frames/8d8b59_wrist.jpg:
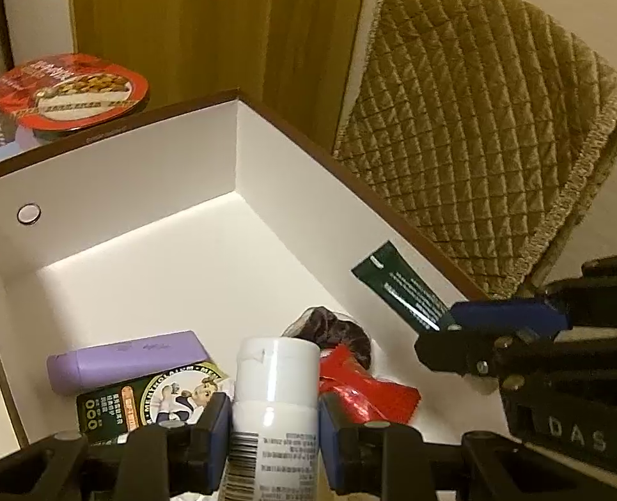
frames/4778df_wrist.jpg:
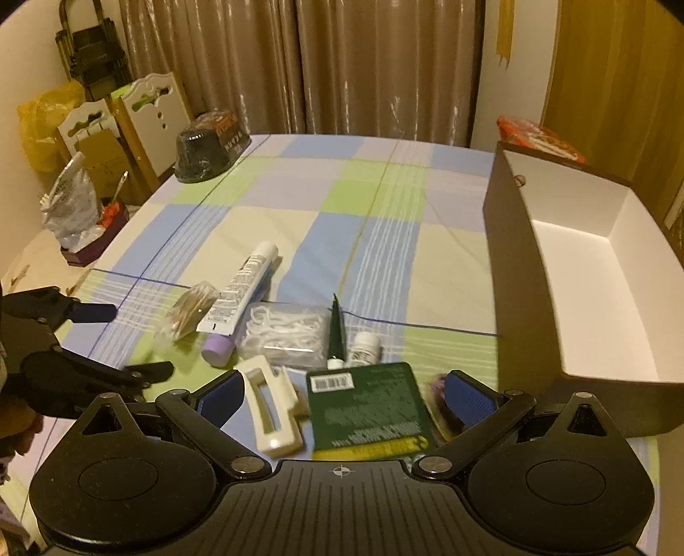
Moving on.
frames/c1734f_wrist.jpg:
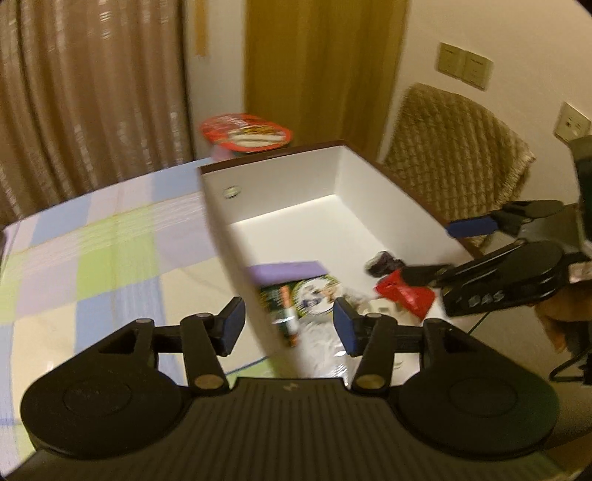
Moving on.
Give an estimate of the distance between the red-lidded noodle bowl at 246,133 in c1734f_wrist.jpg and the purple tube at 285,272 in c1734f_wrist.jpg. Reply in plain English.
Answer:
I get 0.280m.
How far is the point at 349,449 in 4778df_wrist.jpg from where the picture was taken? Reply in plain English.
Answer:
That's 0.208m.
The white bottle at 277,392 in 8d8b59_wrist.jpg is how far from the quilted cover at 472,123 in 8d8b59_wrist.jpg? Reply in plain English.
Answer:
Roughly 0.597m.
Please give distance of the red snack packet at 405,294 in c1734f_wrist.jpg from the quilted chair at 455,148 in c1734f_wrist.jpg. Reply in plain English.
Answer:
Somewhere around 0.507m.
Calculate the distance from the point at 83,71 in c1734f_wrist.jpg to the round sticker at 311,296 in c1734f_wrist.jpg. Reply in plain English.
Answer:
approx 1.400m
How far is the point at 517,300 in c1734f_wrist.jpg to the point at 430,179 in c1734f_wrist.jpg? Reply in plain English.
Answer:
I get 0.659m.
